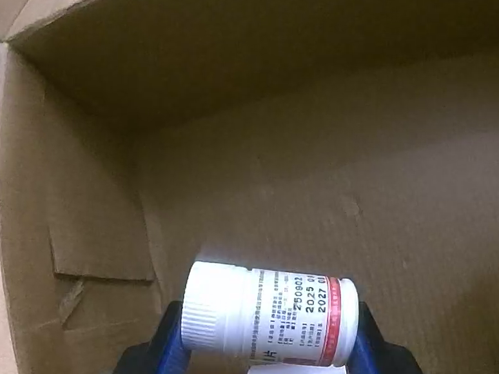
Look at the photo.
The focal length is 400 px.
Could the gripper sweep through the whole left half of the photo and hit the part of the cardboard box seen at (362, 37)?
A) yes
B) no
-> B
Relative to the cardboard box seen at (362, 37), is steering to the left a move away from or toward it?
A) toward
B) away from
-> B
